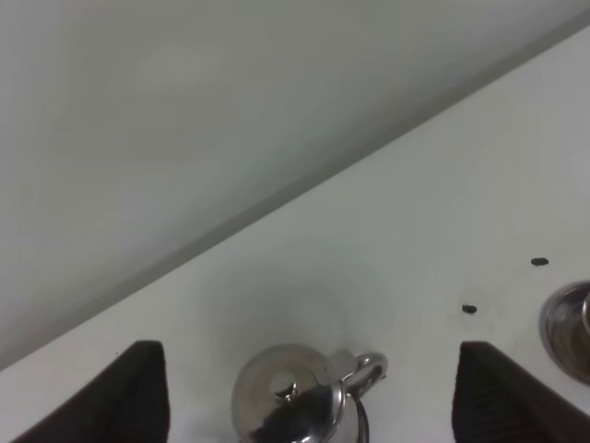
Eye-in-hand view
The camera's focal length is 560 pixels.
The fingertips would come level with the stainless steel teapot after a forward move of 18.4 centimeters.
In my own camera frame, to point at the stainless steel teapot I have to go down.
